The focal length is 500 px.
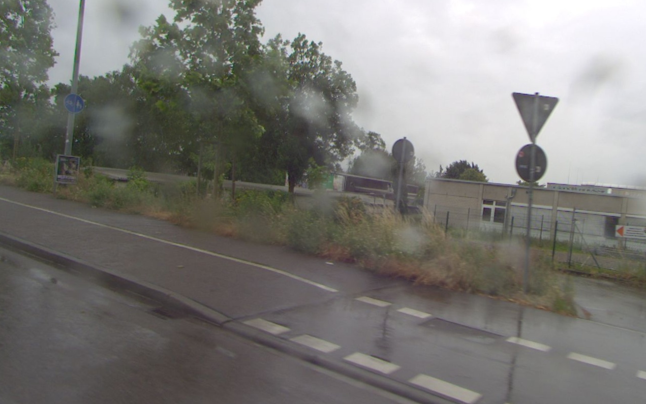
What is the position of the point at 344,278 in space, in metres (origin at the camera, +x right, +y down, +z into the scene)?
(0.36, 1.18, 8.06)

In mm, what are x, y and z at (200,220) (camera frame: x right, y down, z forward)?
(-2839, 417, 12262)

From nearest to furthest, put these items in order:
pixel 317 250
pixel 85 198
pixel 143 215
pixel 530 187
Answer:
1. pixel 530 187
2. pixel 317 250
3. pixel 143 215
4. pixel 85 198

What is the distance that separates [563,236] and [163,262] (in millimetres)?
35388

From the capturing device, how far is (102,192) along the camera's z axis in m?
14.9

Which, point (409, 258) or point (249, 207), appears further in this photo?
point (249, 207)

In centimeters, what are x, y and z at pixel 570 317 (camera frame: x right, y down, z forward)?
(363, 163, 700)

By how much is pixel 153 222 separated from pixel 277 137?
3181cm

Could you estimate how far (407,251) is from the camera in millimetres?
8916

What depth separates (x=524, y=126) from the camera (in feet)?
25.1

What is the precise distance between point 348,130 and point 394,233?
114 ft

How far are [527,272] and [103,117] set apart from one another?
5780 centimetres

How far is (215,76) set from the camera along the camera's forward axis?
15177mm

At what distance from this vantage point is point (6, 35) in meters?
21.4

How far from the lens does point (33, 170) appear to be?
1930 centimetres

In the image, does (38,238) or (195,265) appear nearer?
(195,265)

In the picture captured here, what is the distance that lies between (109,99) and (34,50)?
37.5 metres

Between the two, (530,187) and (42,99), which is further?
(42,99)

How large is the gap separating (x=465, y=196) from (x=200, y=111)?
31.2 meters

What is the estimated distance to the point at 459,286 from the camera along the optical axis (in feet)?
27.4

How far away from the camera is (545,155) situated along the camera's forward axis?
7746 millimetres

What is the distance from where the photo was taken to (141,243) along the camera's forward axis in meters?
9.42

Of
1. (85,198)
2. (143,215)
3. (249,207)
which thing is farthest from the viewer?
(85,198)
